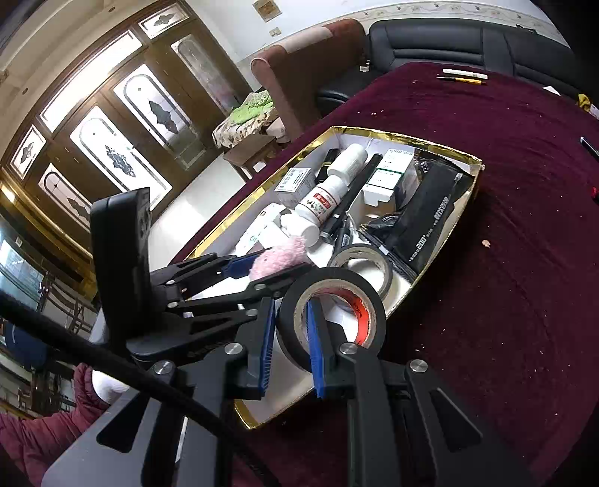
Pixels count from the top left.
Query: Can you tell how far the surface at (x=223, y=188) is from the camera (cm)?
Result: ~213.2 centimetres
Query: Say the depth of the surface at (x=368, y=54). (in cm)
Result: ~107.7 centimetres
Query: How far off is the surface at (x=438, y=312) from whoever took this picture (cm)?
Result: ~15.1 centimetres
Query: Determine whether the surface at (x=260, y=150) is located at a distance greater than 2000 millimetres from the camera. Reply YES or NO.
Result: NO
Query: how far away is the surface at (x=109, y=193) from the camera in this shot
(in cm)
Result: ~208.2 centimetres
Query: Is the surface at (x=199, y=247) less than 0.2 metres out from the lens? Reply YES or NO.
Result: NO
